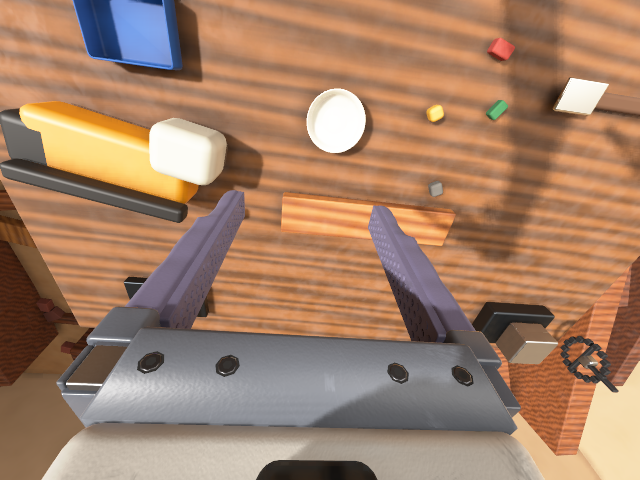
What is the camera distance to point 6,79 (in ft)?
1.49

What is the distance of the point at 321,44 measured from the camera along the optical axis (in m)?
0.44

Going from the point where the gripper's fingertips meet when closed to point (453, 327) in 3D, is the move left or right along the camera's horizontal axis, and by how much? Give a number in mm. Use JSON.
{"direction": "right", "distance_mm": 51}

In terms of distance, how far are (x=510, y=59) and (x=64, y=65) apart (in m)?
0.78

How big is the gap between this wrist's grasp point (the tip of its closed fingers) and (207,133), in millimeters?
386

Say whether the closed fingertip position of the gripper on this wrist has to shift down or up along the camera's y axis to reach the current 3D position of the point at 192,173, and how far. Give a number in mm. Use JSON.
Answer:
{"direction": "up", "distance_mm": 97}

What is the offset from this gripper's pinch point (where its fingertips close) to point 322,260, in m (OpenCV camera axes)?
(0.014, 0.074, 0.521)

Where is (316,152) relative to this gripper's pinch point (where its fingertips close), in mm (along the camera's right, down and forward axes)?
(0, -163, 372)

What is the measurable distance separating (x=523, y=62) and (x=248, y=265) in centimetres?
71.6

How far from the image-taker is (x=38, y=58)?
17.28 inches

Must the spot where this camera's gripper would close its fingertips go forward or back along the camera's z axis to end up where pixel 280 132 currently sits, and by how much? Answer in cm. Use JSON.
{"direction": "forward", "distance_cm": 34.8}

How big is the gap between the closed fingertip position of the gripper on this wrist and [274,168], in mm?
419

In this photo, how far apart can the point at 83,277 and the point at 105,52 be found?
1.828ft

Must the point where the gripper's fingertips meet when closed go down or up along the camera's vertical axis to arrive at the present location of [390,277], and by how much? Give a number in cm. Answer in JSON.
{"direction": "down", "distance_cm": 3.7}

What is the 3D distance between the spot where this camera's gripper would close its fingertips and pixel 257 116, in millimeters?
413

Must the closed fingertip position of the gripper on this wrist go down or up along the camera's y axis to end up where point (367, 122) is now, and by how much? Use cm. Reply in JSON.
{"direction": "up", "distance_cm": 21.4}

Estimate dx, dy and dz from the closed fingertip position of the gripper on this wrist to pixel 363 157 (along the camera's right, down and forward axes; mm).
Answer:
(99, -156, 381)

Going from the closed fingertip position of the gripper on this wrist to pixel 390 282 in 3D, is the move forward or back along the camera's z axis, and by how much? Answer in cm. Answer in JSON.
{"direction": "back", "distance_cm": 4.2}

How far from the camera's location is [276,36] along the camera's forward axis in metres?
0.43

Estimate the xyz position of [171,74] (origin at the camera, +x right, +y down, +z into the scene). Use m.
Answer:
(-0.263, -0.293, 0.458)
